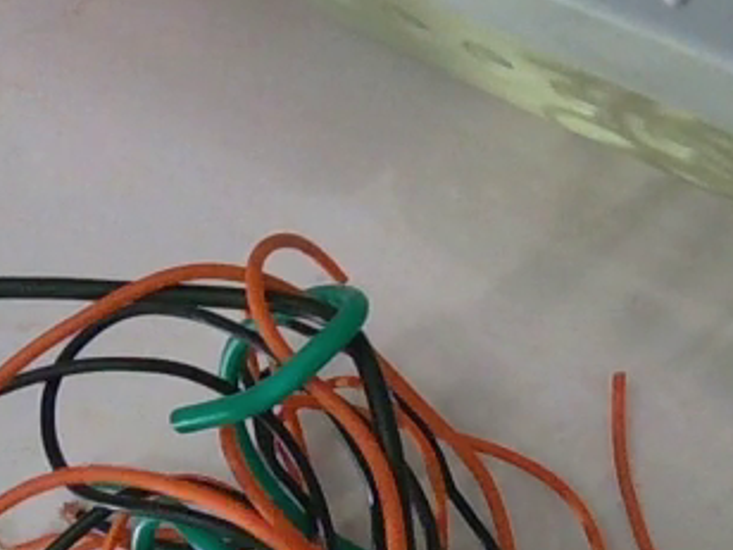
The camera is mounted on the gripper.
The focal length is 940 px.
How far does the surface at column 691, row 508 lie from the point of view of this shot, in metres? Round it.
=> Maybe 0.14 metres.
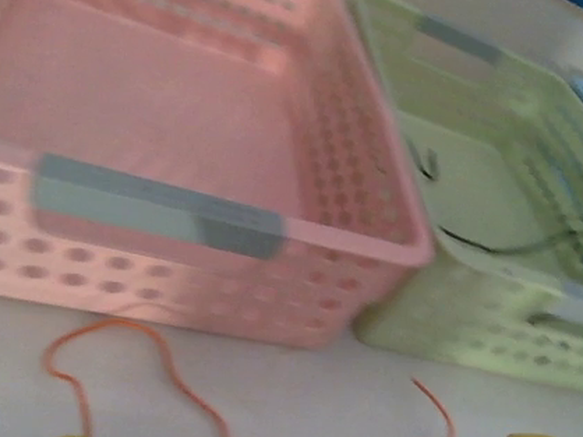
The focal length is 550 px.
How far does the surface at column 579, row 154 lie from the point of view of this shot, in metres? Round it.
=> Maybe 0.44 metres.
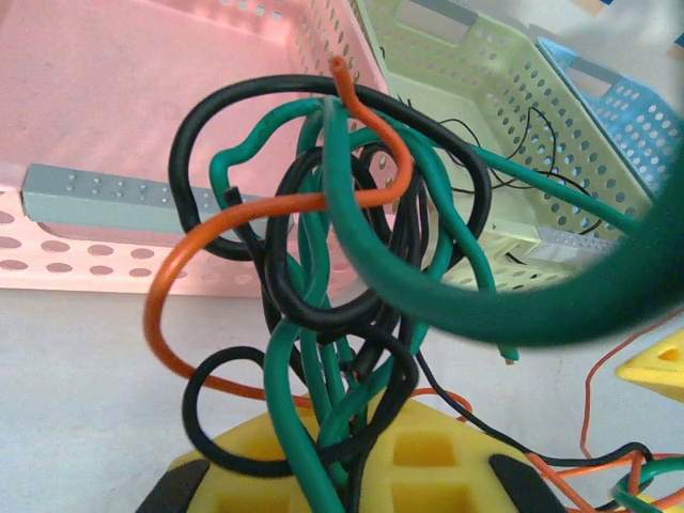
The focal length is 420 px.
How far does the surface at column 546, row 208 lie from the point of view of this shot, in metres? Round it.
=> Maybe 0.37 metres.
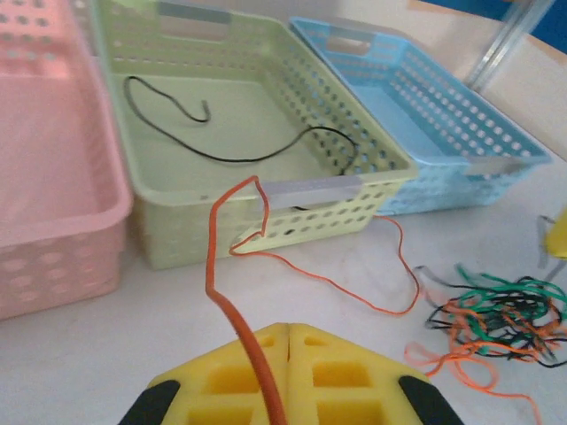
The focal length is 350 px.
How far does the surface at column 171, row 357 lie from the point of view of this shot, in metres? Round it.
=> Maybe 0.20 metres.
